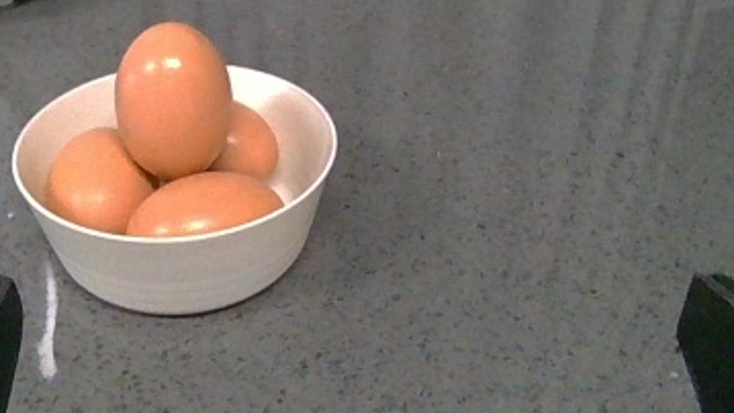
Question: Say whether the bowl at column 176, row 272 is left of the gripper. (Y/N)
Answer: Y

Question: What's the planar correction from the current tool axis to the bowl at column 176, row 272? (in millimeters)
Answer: 38 millimeters left, then 106 millimeters down

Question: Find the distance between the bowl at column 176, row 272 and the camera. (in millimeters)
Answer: 262 millimeters

